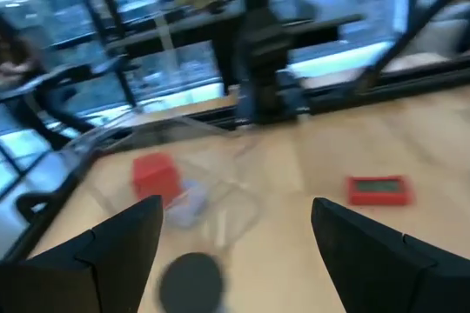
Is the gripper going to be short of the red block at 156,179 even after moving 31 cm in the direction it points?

no

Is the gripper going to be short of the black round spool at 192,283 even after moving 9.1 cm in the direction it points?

no

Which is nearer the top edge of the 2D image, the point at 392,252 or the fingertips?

the fingertips

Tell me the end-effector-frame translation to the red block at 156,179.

7.3 cm to the left, 7.8 cm down and 20.3 cm forward

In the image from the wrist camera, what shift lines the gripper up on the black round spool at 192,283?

2.1 cm to the left and 7.7 cm down

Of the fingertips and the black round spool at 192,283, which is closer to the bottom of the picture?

the black round spool at 192,283

